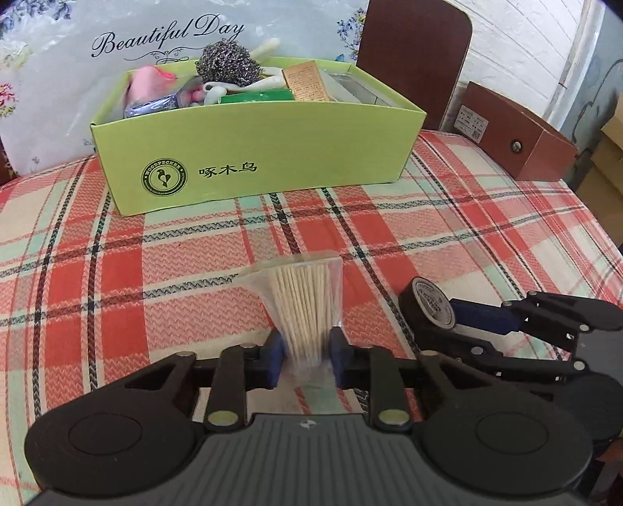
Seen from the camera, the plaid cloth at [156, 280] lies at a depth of 17.8 centimetres.
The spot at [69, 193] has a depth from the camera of 21.2 centimetres.
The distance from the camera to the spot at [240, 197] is 24.2 centimetres.
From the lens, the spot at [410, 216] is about 27.4 centimetres away.
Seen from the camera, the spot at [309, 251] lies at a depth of 21.8 centimetres.
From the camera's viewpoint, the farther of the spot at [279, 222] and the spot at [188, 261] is the spot at [279, 222].
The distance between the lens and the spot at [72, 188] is 21.8 centimetres.
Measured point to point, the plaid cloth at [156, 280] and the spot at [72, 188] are 17.0 centimetres apart.
